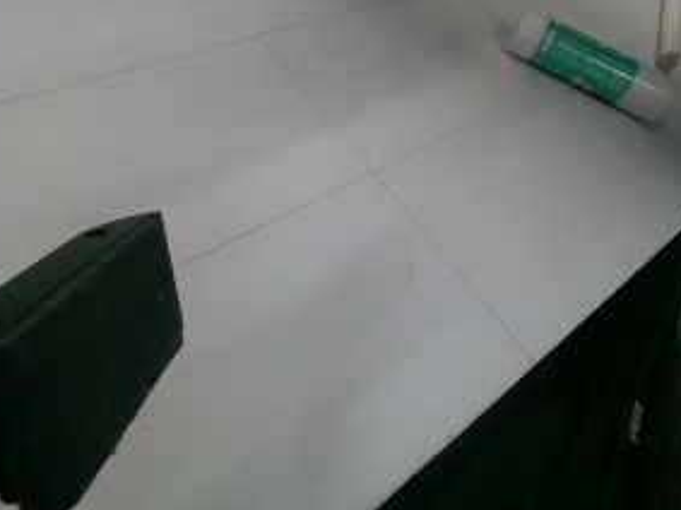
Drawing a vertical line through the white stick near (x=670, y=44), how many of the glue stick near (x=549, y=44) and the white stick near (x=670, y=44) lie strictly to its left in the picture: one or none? one
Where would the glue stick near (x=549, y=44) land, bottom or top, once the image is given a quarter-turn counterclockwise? top
